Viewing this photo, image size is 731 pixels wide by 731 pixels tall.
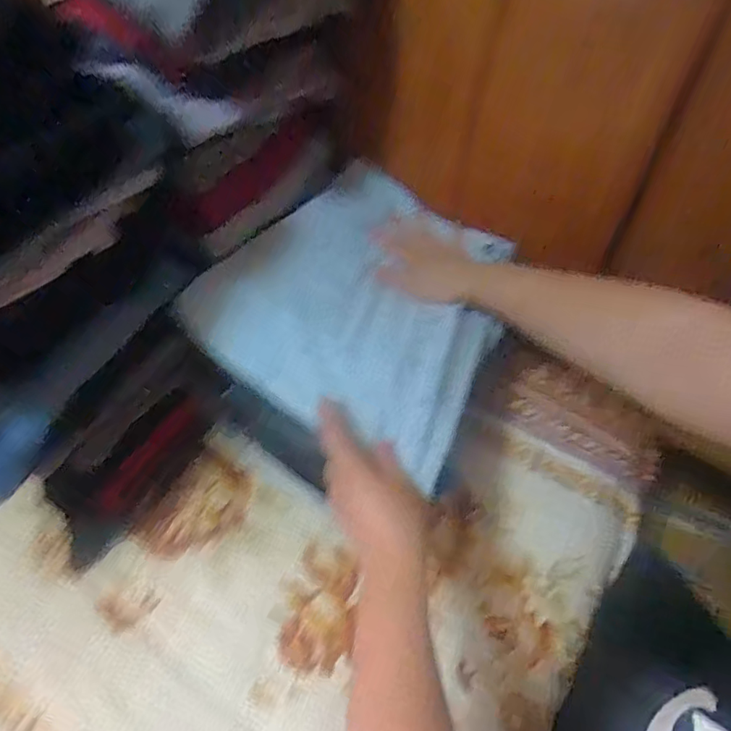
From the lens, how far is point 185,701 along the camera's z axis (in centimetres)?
46.2

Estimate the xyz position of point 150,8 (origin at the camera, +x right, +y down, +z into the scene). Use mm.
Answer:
(-190, -316, 454)

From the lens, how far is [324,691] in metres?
0.46

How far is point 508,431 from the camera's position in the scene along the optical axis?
590 millimetres

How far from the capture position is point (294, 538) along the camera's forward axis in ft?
1.77

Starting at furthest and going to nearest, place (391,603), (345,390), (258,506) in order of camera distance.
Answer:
(258,506) → (345,390) → (391,603)

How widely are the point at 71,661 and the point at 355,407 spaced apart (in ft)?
1.20

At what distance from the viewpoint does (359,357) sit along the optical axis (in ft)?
1.56

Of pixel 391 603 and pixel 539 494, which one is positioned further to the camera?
pixel 539 494

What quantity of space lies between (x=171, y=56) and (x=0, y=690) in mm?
601

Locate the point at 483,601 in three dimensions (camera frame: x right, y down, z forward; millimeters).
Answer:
(116, 232, 503)

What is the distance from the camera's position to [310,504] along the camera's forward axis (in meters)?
0.55

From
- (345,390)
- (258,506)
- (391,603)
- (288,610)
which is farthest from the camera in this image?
(258,506)

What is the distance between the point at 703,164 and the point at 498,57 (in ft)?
0.74

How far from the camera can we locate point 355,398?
1.447ft

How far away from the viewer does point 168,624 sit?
0.51 metres

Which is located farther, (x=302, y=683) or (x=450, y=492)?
(x=450, y=492)

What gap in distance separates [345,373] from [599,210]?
1.164 feet

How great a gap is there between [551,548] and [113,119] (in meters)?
0.59

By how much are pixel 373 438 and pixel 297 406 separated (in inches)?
2.99

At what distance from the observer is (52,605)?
508 millimetres

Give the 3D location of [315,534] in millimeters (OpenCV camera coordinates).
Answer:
(-52, 177, 536)

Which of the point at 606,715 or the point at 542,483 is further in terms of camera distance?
the point at 542,483
